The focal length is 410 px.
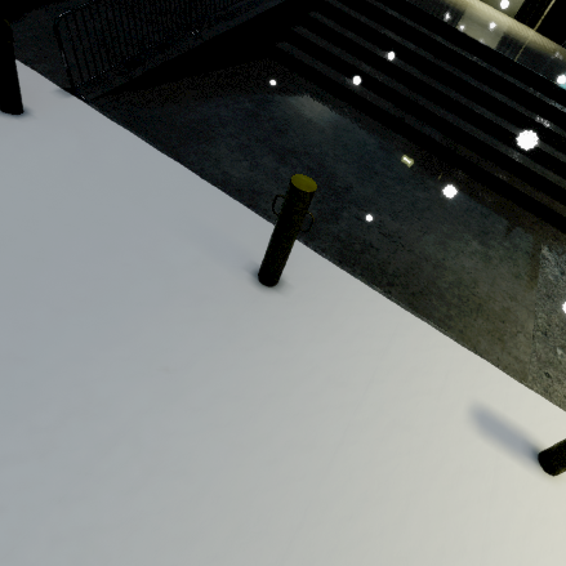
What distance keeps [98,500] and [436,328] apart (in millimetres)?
3310

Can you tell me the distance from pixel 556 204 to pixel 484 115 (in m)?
2.14

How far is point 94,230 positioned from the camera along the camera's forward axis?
3879 mm

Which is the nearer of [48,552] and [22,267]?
[48,552]

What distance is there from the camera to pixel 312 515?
2.78m

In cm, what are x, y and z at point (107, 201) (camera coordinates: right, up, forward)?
(-164, 78, 414)

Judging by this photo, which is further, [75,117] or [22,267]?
[75,117]

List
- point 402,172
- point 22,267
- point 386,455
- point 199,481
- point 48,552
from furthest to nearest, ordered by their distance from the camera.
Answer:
point 402,172, point 22,267, point 386,455, point 199,481, point 48,552

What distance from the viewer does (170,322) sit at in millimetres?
3452

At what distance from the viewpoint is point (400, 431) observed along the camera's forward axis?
3.33 meters

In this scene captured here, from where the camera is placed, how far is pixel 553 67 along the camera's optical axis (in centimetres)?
871

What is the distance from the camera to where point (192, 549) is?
2526mm

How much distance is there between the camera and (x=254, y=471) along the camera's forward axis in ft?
9.42

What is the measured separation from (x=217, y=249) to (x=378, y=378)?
6.41 ft

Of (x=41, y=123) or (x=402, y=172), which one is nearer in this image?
(x=41, y=123)

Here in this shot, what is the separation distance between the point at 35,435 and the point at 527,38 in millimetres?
13722

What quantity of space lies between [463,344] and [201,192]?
3.27 meters

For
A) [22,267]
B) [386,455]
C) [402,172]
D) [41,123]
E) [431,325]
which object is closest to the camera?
[386,455]

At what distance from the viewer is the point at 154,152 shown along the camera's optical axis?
190 inches

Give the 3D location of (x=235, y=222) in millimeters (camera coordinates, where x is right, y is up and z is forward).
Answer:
(-480, 647, 4427)

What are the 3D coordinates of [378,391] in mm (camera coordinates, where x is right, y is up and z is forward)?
(835, -930, 3518)

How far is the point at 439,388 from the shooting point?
146 inches

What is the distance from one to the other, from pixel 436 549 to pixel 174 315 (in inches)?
102
